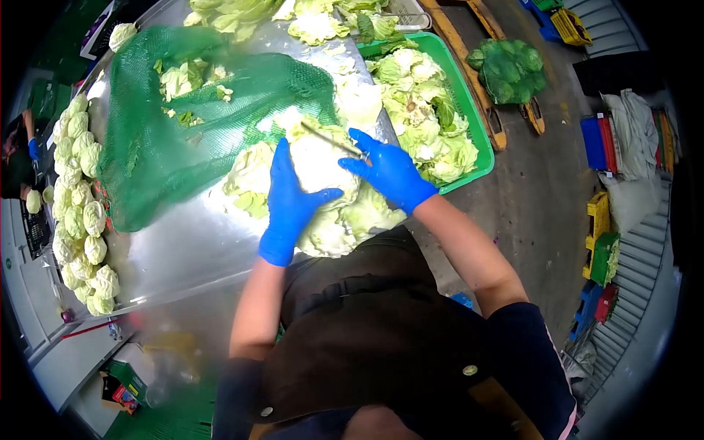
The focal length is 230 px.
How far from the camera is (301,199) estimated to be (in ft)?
1.115

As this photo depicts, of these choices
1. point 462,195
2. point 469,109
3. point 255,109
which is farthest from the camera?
point 462,195

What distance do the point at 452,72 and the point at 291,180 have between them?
77.1 cm

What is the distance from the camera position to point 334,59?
0.446 metres

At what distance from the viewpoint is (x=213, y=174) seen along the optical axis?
44.2cm

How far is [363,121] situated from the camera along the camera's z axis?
467 mm

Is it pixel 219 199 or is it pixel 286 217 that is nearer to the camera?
pixel 286 217

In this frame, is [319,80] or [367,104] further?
[367,104]

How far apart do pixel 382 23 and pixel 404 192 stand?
0.704m

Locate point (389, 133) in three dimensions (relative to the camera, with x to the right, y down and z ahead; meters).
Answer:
(0.101, -0.185, 0.481)

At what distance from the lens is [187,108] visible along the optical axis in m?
0.431

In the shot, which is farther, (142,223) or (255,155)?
(142,223)

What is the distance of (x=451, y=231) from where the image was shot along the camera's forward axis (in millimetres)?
305

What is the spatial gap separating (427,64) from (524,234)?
1530 mm

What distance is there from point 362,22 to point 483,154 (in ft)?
2.070

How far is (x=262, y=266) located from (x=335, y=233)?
16.5 cm

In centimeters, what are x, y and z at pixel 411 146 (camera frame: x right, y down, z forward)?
(20.0, -20.6, 63.4)

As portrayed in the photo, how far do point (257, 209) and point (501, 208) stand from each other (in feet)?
5.004

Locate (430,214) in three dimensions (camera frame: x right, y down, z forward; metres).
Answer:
(0.128, -0.001, 0.321)

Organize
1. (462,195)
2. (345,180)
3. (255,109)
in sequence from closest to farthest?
(345,180)
(255,109)
(462,195)

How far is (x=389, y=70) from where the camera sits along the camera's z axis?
0.669 meters

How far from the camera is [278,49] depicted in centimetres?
43.5

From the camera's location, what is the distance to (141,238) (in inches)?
19.20
